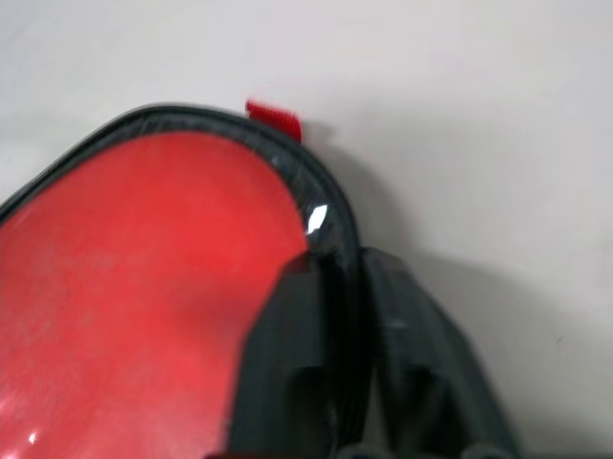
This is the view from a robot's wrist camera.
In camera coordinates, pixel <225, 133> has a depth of 131 millimetres.
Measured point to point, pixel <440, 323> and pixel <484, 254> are 50 millimetres apart.
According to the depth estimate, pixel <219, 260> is 112 millimetres from the camera.
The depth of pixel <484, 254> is 110 millimetres.
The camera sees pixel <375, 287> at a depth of 75 millimetres.
